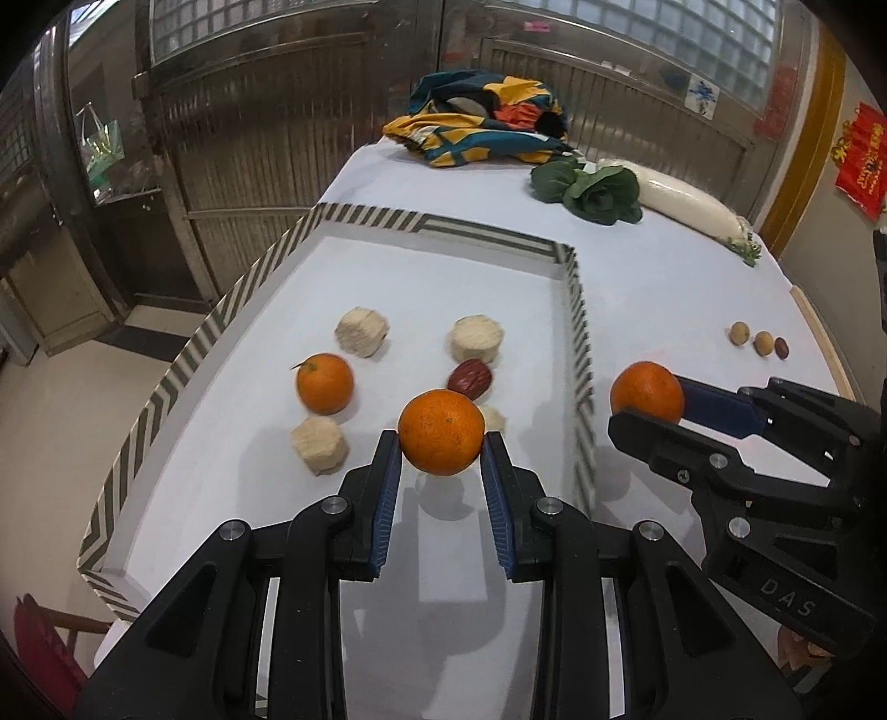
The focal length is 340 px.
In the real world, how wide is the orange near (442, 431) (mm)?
30

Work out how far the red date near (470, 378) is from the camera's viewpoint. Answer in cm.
18.4

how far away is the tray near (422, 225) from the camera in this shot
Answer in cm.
26.8

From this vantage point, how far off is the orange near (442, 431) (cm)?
10.9

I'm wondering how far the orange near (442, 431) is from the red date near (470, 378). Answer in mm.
78

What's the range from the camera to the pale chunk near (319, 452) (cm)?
15.1

